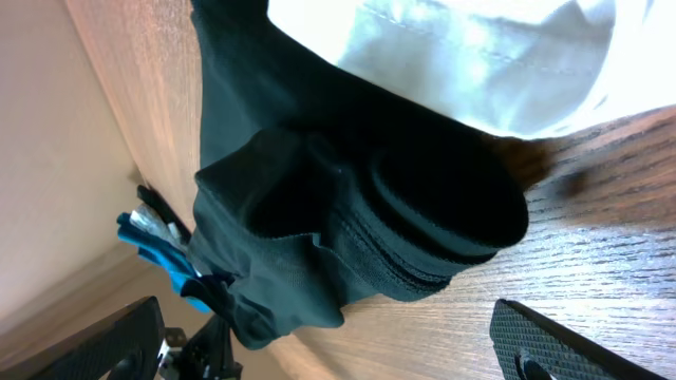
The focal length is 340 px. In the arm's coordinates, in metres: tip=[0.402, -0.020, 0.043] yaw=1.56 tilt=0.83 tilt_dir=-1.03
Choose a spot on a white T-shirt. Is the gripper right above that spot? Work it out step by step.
White T-shirt: pixel (536, 69)
Where the gripper would land: (391, 255)
Error right in the picture ~ 0.012 m
Error up in the picture ~ 0.060 m
Picture right, in the arm's axes = (cos(yaw), sin(yaw)) = (cos(1.56), sin(1.56)) = (0.011, 1.000)
Picture up, in the arm's axes = (-sin(yaw), cos(yaw)) = (-1.000, 0.011)
Move = error right * picture right + error up * picture up = 0.012 * (0.011, 1.000) + 0.060 * (-1.000, 0.011) = (-0.060, 0.013) m
Target = tip + move = (0.402, -0.020) + (-0.060, 0.013) = (0.342, -0.007) m
Distance to move = sqrt((-0.060)**2 + 0.013**2) = 0.061 m
Lined up (within 0.02 m)? 0.061 >= 0.02, so no
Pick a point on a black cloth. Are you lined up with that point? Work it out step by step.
Black cloth: pixel (360, 200)
Where the gripper would land: (391, 255)
Error right in the picture ~ -0.008 m
Error up in the picture ~ 0.026 m
Picture right, in the arm's axes = (cos(yaw), sin(yaw)) = (cos(1.56), sin(1.56)) = (0.011, 1.000)
Picture up, in the arm's axes = (-sin(yaw), cos(yaw)) = (-1.000, 0.011)
Move = error right * picture right + error up * picture up = -0.008 * (0.011, 1.000) + 0.026 * (-1.000, 0.011) = (-0.026, -0.008) m
Target = tip + move = (0.402, -0.020) + (-0.026, -0.008) = (0.376, -0.028) m
Distance to move = sqrt((-0.026)**2 + (-0.008)**2) = 0.027 m
Lined up (within 0.02 m)? 0.027 >= 0.02, so no
